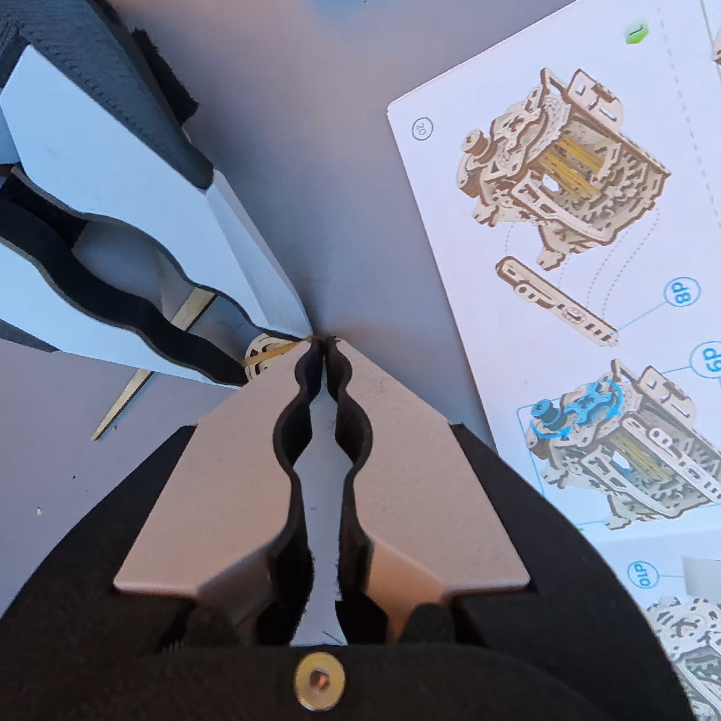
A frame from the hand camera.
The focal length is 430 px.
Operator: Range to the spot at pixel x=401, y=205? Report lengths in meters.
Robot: 0.145
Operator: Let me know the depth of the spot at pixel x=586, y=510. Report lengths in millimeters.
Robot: 140
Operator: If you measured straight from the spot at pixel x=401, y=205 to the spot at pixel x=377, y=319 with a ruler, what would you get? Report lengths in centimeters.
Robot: 3.8
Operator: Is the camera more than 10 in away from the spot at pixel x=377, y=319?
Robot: No.
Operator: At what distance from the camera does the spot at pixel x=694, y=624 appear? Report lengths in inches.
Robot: 5.4
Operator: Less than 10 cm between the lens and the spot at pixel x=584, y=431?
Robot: No.
